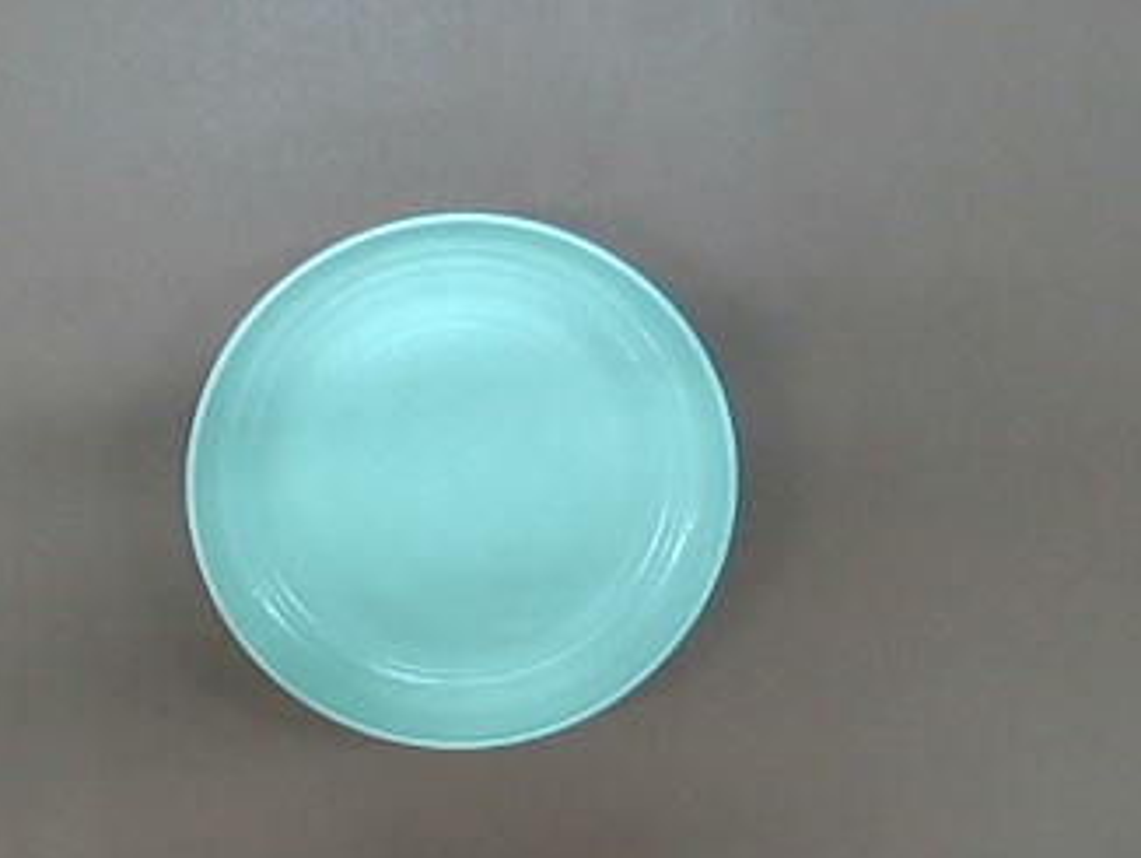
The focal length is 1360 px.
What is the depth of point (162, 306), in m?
0.50
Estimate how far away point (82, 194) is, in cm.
48.6
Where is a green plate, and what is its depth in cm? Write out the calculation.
Position in the image: (460, 467)
Opposite edges: (190, 481), (736, 481)
Size in the image = 736 - 190 = 546 px
Physical size ≈ 19.7 cm
Distance = focal length * physical size / size in the image = 1360 * 19.7 / 546 = 49.1 cm
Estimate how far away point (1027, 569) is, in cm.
52.0
